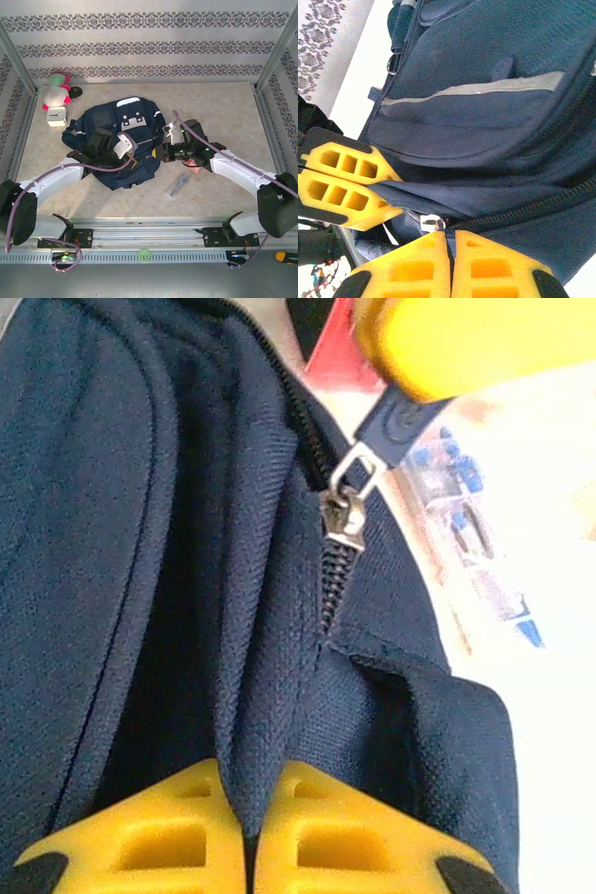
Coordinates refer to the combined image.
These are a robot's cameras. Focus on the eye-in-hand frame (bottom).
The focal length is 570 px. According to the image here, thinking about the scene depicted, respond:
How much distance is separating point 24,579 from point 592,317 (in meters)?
0.097

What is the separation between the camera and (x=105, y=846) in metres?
0.065

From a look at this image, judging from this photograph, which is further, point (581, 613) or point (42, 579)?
point (581, 613)

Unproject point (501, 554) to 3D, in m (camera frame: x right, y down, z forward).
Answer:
(0.094, -0.020, 0.272)

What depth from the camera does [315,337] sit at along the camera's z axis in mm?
269

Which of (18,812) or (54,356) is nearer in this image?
(18,812)

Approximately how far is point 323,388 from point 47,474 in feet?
0.684

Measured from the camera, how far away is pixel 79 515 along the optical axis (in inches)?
3.91

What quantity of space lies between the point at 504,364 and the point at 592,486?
26.2cm

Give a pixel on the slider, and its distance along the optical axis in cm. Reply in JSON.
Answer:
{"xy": [342, 515], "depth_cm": 9.8}

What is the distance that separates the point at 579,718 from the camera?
0.846 feet

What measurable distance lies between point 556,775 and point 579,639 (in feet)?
0.217

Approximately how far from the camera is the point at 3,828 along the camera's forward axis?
83mm

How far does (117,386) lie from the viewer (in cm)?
10.7

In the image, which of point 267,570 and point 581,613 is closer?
point 267,570

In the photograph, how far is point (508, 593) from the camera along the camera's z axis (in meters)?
0.266

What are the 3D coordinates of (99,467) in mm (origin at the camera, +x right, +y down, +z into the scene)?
(-37, -24, 102)

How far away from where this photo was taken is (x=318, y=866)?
0.244ft
